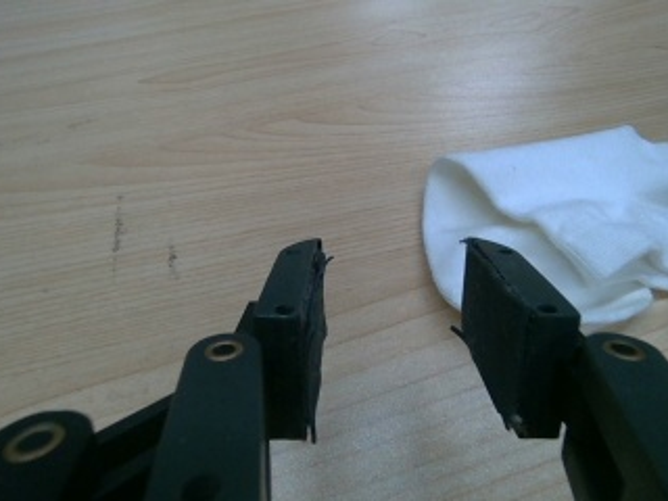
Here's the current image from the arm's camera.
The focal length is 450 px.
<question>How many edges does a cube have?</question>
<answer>Twelve edges</answer>
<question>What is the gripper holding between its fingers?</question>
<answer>Nothing</answer>
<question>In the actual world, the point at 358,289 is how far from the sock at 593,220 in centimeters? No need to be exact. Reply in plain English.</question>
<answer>Straight-line distance, the point at 358,289 to the sock at 593,220: 8 cm.</answer>
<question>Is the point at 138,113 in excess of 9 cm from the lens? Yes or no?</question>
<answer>yes</answer>
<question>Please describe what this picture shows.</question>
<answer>A light wood-grain surface fills the view, with a few small dark marks on the left. A piece of white fabric lies on the right side. Two black gripper fingers reach in from the bottom of the picture.</answer>
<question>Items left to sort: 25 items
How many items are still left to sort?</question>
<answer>There are 25 items left to sort.</answer>
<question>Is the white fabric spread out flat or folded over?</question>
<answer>The white fabric is folded over on itself.</answer>
